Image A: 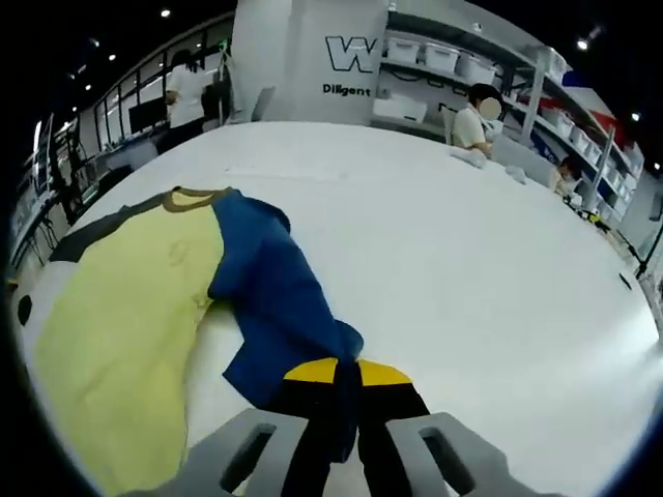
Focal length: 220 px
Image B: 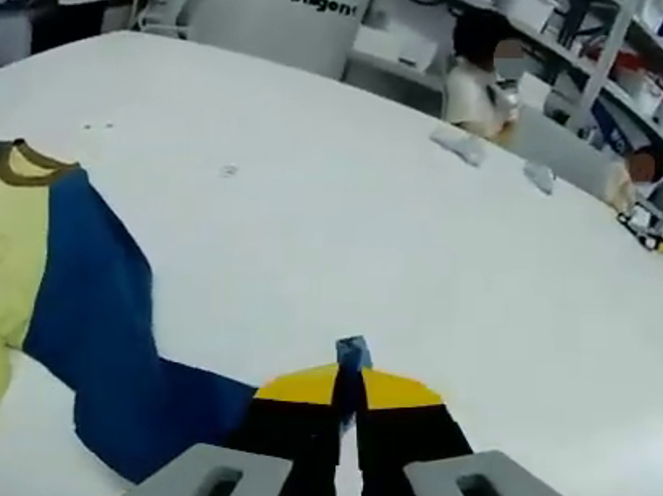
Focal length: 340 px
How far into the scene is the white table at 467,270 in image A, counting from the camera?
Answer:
215 mm
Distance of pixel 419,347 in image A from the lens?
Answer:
149 mm
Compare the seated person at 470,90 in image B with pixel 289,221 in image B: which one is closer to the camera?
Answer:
pixel 289,221 in image B
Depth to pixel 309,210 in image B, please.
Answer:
373 mm
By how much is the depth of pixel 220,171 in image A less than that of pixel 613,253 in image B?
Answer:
229 mm
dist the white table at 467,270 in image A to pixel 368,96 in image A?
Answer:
2421 mm
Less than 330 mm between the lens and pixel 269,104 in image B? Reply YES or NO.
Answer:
NO
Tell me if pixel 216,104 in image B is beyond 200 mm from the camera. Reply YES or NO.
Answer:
YES
